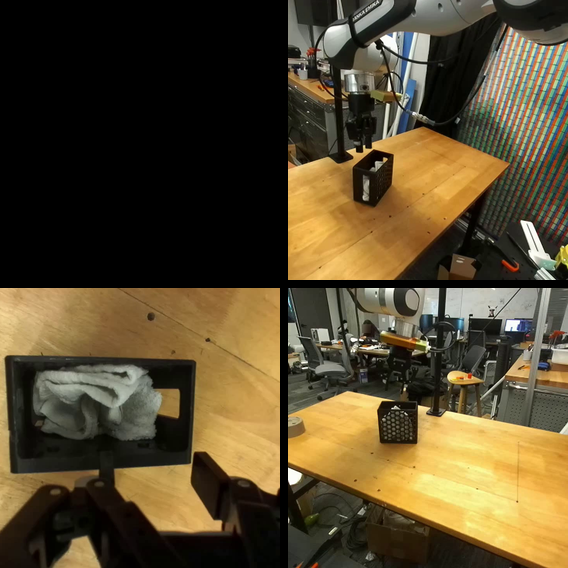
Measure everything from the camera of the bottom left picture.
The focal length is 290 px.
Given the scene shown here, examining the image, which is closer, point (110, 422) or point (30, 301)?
point (110, 422)

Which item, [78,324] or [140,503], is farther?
[140,503]

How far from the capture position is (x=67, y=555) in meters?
0.344

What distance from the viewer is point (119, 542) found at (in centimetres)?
8.7

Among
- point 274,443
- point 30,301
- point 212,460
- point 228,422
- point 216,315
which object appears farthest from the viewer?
point 274,443

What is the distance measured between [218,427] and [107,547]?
30.9 centimetres

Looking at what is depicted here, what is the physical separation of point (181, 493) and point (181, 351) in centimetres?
18.0

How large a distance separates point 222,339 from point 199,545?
1.061 feet

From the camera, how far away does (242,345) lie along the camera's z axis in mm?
380

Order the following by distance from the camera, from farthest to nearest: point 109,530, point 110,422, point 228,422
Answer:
point 228,422 > point 110,422 > point 109,530

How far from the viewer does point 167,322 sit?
342 millimetres

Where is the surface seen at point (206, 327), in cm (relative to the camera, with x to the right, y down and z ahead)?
(7.9, -12.1, 36.0)

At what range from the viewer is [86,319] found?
31.1 centimetres

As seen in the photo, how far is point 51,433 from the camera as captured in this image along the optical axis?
0.253 metres

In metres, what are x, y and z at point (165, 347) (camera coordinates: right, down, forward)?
(0.029, -0.095, 0.347)

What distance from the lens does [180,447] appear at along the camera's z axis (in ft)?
0.767

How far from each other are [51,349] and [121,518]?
0.256 meters

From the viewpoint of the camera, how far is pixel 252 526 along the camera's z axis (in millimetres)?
96

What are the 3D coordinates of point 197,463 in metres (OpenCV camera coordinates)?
(0.032, 0.020, 0.166)

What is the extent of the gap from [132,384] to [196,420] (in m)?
0.187

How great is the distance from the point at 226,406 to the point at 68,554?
27.5 centimetres

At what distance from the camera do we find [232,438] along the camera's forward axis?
1.304 ft

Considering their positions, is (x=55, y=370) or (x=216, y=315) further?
(x=216, y=315)
